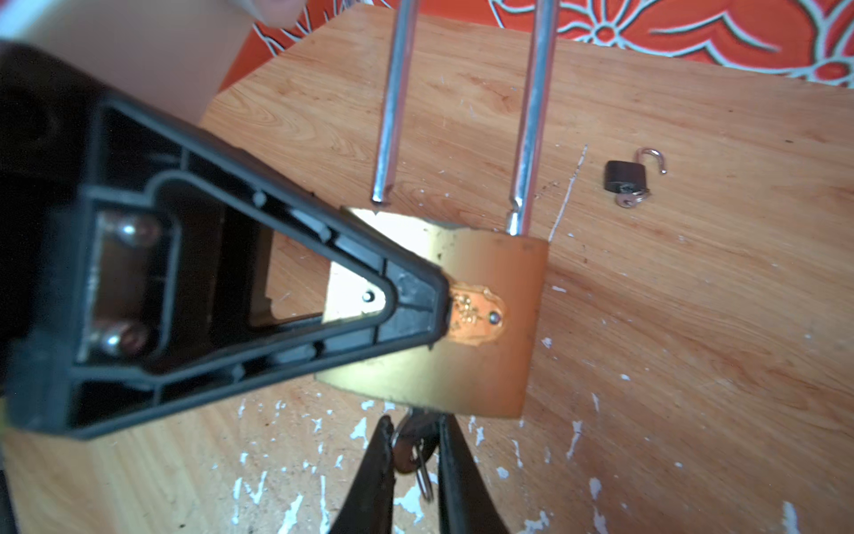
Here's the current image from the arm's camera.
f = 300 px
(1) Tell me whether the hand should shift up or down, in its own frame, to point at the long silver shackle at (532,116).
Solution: up
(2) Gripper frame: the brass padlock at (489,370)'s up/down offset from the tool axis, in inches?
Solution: 1.1 inches up
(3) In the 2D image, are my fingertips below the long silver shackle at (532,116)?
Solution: yes
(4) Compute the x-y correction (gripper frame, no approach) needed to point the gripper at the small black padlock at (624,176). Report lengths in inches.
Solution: 7.5 inches to the right and 1.1 inches up
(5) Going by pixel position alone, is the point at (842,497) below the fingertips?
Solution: yes
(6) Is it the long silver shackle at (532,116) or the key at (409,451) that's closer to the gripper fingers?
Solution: the key
